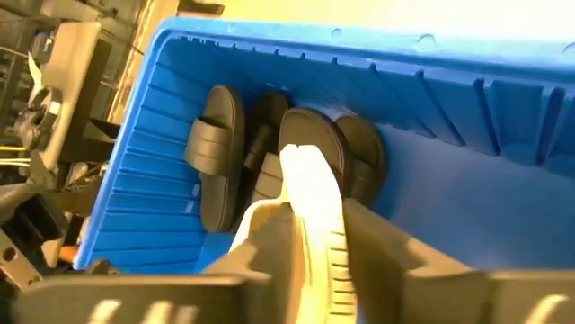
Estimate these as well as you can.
Q1. What's the distance to the spot at (5, 117) from the camera position? [cm] Format: JSON
A1. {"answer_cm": 264.0}

Q2. Relative to the camera, is the spot at (542, 86) farther off than the spot at (292, 172)? Format: JSON
A2. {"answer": true}

Q3. Next: depth of the spot at (340, 82) minus depth of the spot at (310, 237). [cm] Format: JSON
A3. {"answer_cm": 17.0}

Q4. From this vantage point, how far off is the spot at (163, 139)? [cm] Format: JSON
A4. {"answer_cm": 44.4}

Q5. What's the z-distance of the spot at (239, 71) from the camera? [cm] Format: JSON
A5. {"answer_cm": 43.3}

